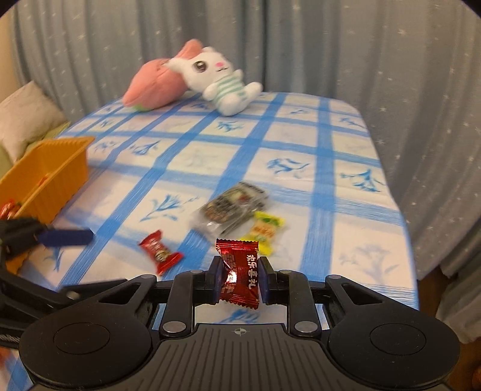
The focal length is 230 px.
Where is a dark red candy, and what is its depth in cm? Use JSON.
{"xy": [240, 272], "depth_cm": 13.4}
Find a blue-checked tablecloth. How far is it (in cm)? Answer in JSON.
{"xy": [325, 180], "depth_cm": 27.9}
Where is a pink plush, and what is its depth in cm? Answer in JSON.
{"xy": [153, 87], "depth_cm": 44.7}
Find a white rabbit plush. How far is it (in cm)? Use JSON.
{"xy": [222, 84], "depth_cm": 40.2}
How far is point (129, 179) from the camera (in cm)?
30.7
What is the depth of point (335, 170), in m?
0.29
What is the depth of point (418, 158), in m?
0.64
